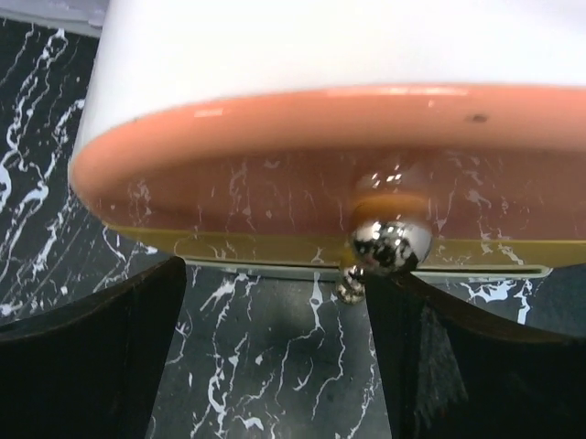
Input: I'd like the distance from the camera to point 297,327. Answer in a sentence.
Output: I'd estimate 29.7 centimeters.
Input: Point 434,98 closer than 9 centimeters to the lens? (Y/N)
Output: Y
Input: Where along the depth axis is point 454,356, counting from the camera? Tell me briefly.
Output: 7.2 centimeters.
